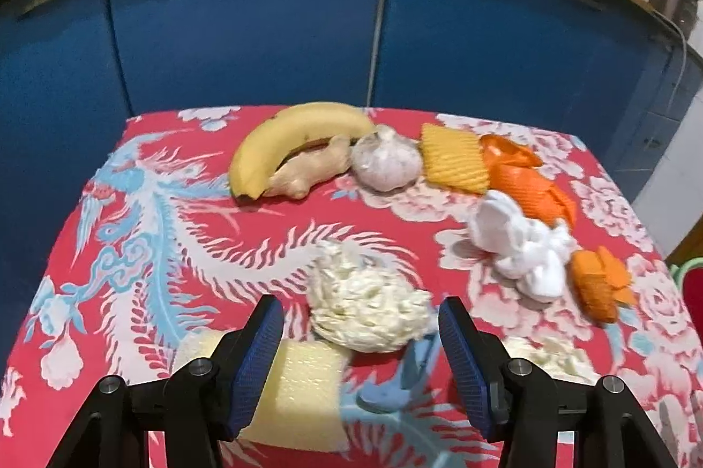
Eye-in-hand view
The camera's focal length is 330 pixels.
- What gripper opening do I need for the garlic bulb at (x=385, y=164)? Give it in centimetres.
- about 5 centimetres
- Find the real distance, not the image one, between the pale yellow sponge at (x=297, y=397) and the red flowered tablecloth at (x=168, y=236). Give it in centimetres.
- about 15 centimetres
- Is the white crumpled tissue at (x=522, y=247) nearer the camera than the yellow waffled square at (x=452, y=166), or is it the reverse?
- the white crumpled tissue
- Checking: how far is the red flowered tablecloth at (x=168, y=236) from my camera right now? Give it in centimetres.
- about 21 centimetres
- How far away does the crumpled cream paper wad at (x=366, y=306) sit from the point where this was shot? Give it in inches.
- about 6 inches
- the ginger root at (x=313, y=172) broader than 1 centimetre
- yes
